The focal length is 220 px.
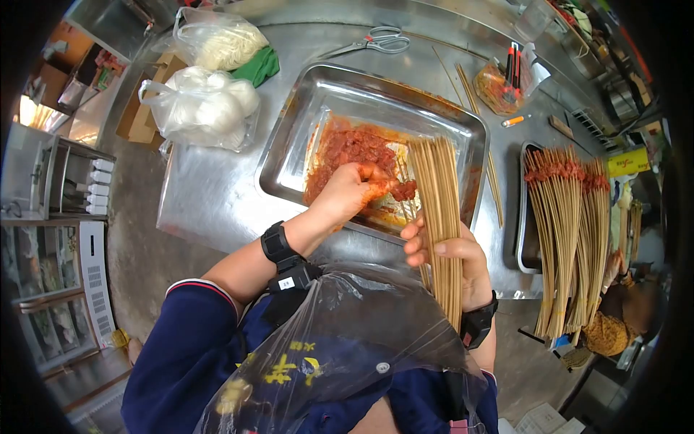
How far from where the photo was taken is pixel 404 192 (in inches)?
11.16

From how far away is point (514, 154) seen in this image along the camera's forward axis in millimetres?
392

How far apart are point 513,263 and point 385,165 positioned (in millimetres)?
358

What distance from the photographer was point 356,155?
1.181 feet

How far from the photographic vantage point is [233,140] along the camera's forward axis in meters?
0.361

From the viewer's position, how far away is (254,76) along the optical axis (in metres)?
0.399

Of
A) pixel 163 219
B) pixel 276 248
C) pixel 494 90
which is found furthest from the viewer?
pixel 163 219

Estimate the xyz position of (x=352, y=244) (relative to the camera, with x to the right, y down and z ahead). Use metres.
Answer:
(0.023, 0.053, 0.387)

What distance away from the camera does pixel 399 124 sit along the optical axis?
0.391 metres

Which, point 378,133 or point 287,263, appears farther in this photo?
point 378,133

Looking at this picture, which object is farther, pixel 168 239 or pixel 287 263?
pixel 168 239

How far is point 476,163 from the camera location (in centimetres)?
36.3

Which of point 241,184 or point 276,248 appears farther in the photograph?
point 241,184

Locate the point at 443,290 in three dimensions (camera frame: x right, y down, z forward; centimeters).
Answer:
(12.8, 9.3, 24.1)

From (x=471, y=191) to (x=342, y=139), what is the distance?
0.831 feet

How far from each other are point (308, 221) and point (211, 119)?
23.4 cm

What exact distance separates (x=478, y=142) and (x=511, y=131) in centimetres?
15.2

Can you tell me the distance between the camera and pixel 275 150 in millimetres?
376

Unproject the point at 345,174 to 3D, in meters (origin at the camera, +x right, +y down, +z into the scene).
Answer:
(0.007, -0.050, 0.275)

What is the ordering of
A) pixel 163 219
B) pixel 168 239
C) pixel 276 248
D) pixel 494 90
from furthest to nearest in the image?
1. pixel 168 239
2. pixel 163 219
3. pixel 494 90
4. pixel 276 248

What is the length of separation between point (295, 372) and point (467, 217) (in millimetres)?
361

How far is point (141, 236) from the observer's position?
3.882 feet

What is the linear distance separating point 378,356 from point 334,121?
38.3 centimetres
